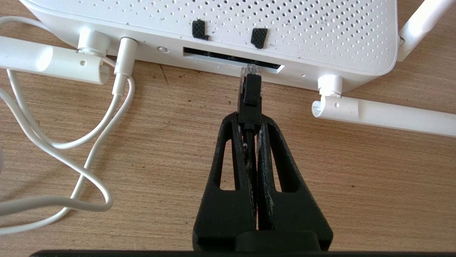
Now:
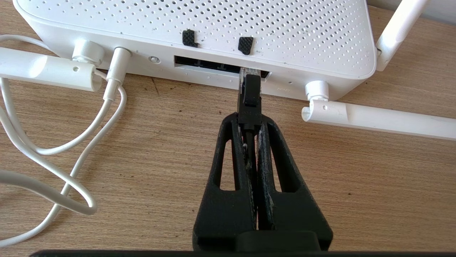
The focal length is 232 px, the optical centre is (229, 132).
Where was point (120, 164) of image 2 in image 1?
[131, 155]
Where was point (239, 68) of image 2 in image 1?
[250, 61]
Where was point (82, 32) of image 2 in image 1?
[87, 22]
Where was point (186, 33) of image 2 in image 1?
[196, 24]
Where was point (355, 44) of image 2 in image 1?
[377, 36]
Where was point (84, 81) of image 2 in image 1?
[92, 75]
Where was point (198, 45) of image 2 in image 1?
[209, 38]
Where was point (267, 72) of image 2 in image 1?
[279, 65]
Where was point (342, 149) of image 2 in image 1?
[350, 142]
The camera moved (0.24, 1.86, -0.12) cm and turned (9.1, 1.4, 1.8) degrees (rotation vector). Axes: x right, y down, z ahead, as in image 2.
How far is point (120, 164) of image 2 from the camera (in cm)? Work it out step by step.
Same point in image 1: (131, 155)
Lens distortion: small
Without the rotation = (131, 155) rotated by (-9.1, -1.4, -1.8) degrees = (123, 197)
Parallax in y = 197 - 164 = 33 px
Pixels from centre = 197 - 132 = 65 px
Depth = (focal length · move down - pixels from centre · move ahead) / parallax = (232 · 1.86 - 65 · (-0.12)) / 33 = (431.52 - (-7.8)) / 33 = 439.32 / 33 = 13.3 cm
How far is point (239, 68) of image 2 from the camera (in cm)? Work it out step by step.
Same point in image 1: (250, 61)
Lens distortion: small
Without the rotation = (250, 61) rotated by (-9.1, -1.4, -1.8) degrees = (242, 99)
Parallax in y = 99 - 68 = 31 px
Pixels from centre = 99 - 132 = -33 px
Depth = (focal length · move down - pixels from centre · move ahead) / parallax = (232 · 1.86 - (-33) · (-0.12)) / 31 = (431.52 - 3.96) / 31 = 427.56 / 31 = 13.8 cm
